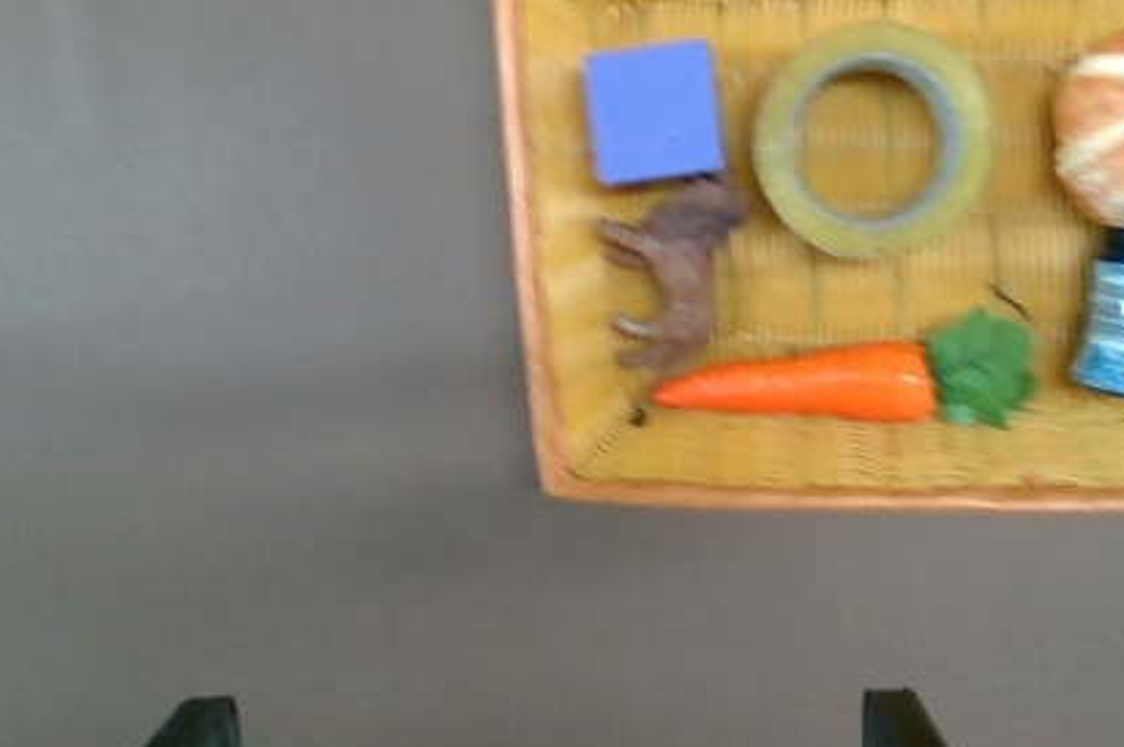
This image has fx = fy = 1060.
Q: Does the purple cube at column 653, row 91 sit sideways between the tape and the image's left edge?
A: yes
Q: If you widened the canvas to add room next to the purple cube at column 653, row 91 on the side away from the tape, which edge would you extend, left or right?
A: left
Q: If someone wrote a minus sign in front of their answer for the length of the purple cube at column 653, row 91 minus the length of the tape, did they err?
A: no
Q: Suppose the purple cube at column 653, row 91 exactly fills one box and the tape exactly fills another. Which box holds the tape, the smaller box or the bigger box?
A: the bigger box
